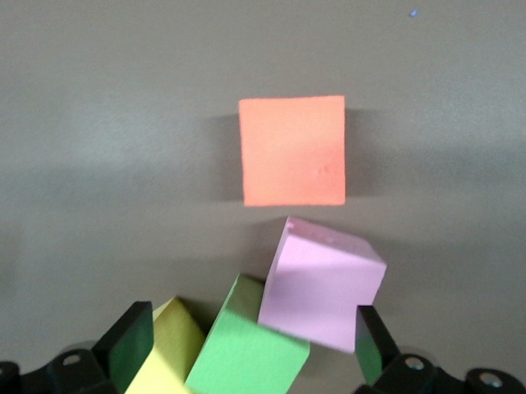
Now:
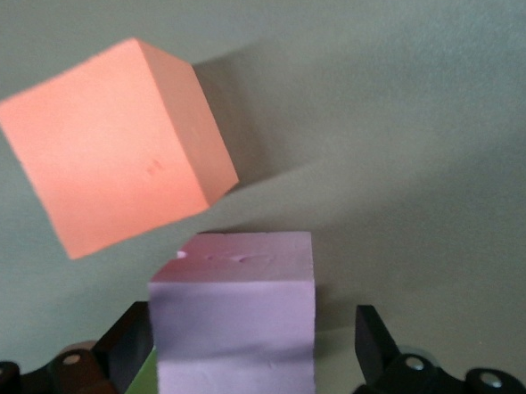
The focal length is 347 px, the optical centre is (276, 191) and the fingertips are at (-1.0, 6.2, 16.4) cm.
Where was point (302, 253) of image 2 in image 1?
[370, 249]
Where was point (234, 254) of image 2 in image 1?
[327, 236]
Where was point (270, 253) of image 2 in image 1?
[349, 243]
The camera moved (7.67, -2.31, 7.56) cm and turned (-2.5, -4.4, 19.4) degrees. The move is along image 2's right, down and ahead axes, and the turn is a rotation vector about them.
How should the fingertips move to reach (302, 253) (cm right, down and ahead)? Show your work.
Same point in image 1: (370, 249)
Lens distortion: small
Corrected for the turn = (370, 249) rotated by (2.5, 4.4, -19.4) degrees = (410, 195)
Disparity in x = 410 − 302 = 108 px
Pixels from centre = 410 − 276 = 134 px
Depth = (focal length × move right − pixels from centre × move ahead) / disparity = (347 × 7.67 − 134 × 7.56) / 108 = (2661.49 − 1013.04) / 108 = 1648.45 / 108 = 15.3 cm
Right of the camera = (x − centre x) × depth / focal length = (302 − 276) × 15.3 / 347 = 1.1 cm
Down from the camera = (y − centre y) × depth / focal length = (253 − 191) × 15.3 / 347 = 2.7 cm
Offset = (right, down, depth) − fingertips = (1.1, 2.7, 15.3) − (-1.0, 6.2, 16.4) = (2.1, -3.5, -1.1) cm
Would closing now pinch that exact spot? no
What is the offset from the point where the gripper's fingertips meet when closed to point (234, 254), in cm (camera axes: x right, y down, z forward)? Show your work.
Same point in image 1: (327, 236)
Lens distortion: small
Corrected for the turn = (327, 236) rotated by (2.5, 4.4, -19.4) degrees = (364, 197)
Disparity in x = 364 − 234 = 130 px
Pixels from centre = 364 − 276 = 88 px
Depth = (focal length × move right − pixels from centre × move ahead) / disparity = (347 × 7.67 − 88 × 7.56) / 130 = (2661.49 − 665.28) / 130 = 1996.21 / 130 = 15.4 cm
Right of the camera = (x − centre x) × depth / focal length = (234 − 276) × 15.4 / 347 = -1.9 cm
Down from the camera = (y − centre y) × depth / focal length = (254 − 191) × 15.4 / 347 = 2.8 cm
Offset = (right, down, depth) − fingertips = (-1.9, 2.8, 15.4) − (-1.0, 6.2, 16.4) = (-0.9, -3.4, -1.0) cm
Would closing now pinch that exact spot? no
